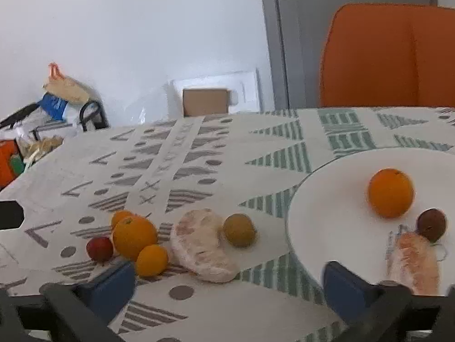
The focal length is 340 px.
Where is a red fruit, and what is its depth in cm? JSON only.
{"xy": [99, 248], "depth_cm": 28.0}
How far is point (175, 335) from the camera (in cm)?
21.0
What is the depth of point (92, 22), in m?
1.663
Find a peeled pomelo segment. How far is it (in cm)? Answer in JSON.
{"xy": [414, 262], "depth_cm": 19.6}
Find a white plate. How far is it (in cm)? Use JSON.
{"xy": [314, 218], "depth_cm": 25.3}
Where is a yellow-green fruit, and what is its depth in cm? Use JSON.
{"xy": [239, 229], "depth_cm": 27.2}
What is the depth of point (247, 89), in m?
1.718
